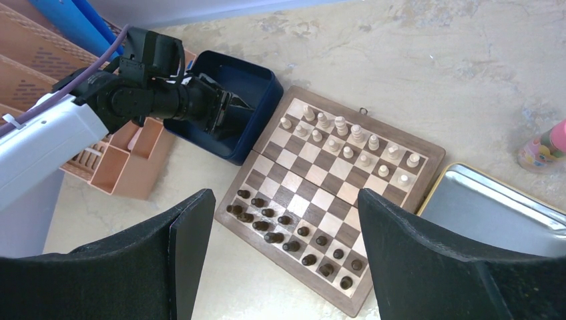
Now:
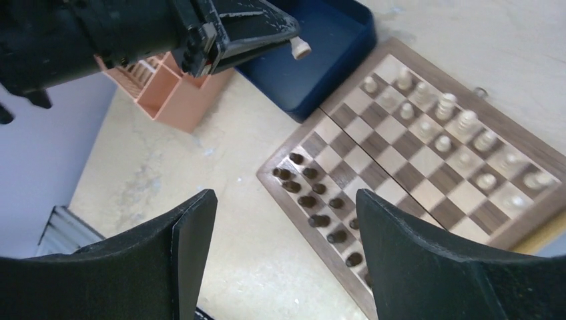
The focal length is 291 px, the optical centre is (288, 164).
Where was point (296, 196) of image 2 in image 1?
[251, 224]
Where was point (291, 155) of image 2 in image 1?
[239, 192]
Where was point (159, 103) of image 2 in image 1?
[112, 179]
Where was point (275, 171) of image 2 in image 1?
[229, 208]
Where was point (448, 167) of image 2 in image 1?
[356, 168]
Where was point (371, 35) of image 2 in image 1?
[277, 86]
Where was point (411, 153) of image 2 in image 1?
[329, 165]
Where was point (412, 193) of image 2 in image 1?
[338, 194]
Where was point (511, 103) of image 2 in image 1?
[385, 113]
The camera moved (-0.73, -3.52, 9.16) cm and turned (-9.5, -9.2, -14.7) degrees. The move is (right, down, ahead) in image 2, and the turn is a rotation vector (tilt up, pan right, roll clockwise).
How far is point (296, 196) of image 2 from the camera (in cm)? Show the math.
In image 1: (251, 224)
Lens distortion: small
With the camera's turn undone = (251, 224) rotated by (9.5, 9.2, 14.7) degrees = (290, 170)
Parallax in y = 170 - 196 = -26 px
Pixels from centre = 170 - 164 = 6 px
Depth = (focal length · move down - pixels from centre · move ahead) / parallax = (291 · (-3.52) - 6 · 9.16) / (-26) = (-1024.32 - 54.96) / (-26) = -1079.28 / (-26) = 41.5 cm
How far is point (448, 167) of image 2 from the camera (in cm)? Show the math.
In image 1: (356, 168)
Lens distortion: small
With the camera's turn undone = (356, 168) rotated by (9.5, 9.2, 14.7) degrees = (411, 143)
Parallax in x = 411 - 448 = -37 px
Pixels from centre = 411 - 288 = 123 px
Depth = (focal length · move right - pixels from centre · move ahead) / parallax = (291 · (-0.73) - 123 · 9.16) / (-37) = (-212.43 - 1126.68) / (-37) = -1339.11 / (-37) = 36.2 cm
